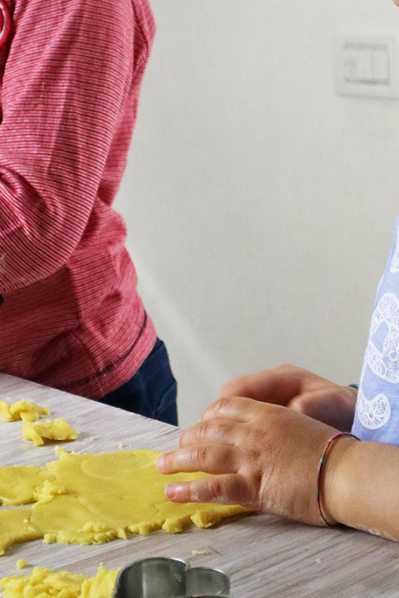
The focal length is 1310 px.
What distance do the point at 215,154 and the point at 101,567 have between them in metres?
1.61

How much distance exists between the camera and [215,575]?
0.69 m

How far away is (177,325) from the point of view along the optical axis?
2461mm

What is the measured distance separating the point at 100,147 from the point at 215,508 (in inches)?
16.0

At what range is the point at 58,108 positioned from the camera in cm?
109

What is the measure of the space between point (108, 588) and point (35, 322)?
0.51 metres

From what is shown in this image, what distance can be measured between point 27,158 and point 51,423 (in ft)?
0.77

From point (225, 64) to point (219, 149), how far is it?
0.51 feet

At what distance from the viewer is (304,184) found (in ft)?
7.06

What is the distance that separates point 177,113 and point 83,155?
1.28 metres

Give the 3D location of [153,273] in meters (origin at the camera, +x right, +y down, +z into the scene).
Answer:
(-0.09, -0.05, 2.49)

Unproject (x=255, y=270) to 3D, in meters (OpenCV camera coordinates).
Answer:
(0.10, -0.05, 2.29)

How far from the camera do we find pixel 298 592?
0.71 metres

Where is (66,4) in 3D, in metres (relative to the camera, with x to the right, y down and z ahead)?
(-0.11, -0.25, 1.11)

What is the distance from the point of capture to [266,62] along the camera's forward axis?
2160mm

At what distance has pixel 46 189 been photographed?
3.55 feet

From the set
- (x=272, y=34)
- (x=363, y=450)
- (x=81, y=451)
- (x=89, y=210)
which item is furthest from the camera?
(x=272, y=34)

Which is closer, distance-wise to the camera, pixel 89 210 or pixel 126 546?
pixel 126 546

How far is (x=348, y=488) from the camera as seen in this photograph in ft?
2.50

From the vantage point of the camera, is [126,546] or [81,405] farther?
[81,405]

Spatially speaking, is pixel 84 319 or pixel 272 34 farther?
pixel 272 34

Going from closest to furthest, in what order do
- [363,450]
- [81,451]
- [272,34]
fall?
[363,450], [81,451], [272,34]

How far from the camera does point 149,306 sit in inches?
98.9
